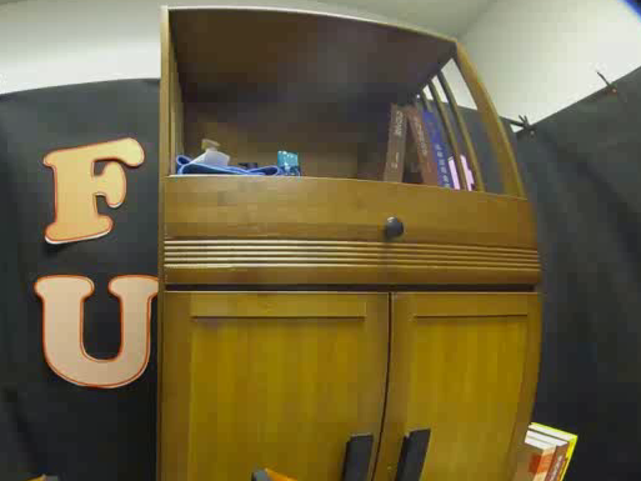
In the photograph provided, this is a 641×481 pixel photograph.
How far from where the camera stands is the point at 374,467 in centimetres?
47.6

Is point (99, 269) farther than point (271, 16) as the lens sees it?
Yes

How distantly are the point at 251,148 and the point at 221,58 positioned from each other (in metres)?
0.260

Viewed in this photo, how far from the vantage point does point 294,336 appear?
47.9cm

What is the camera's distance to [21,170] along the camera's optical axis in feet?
2.875

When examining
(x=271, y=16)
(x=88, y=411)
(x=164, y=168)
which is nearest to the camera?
(x=164, y=168)

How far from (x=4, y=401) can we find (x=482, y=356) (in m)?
1.117

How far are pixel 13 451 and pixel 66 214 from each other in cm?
78.4

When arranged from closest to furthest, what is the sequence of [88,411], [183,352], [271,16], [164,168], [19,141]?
[183,352]
[164,168]
[271,16]
[88,411]
[19,141]

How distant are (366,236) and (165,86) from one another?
0.392 metres

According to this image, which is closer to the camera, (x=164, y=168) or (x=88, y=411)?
(x=164, y=168)

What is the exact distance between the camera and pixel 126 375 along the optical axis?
0.826m

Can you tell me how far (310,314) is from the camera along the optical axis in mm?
492

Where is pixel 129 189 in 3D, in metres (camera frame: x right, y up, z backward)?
(-0.492, 0.166, -0.951)

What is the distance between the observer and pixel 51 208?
0.872 metres

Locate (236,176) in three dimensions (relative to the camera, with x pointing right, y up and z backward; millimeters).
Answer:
(-105, 96, -508)

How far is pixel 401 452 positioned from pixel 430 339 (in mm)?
184

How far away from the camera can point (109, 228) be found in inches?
35.61

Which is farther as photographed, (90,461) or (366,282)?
(90,461)

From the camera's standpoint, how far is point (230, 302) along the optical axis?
46.0 cm

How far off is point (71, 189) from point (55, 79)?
1.694 ft

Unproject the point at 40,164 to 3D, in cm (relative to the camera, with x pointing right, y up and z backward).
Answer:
(-75.8, 28.1, -89.8)

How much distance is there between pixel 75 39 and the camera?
106.8 centimetres
